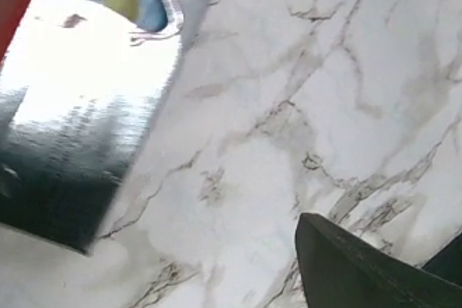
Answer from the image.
> What advance is still needed to bring the fingertips level with the askew box at [25, 143] in centimetres? Answer in JSON.
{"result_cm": 1}
> right shift needed to reach the askew box at [25, 143]? Answer in JSON.
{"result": false}
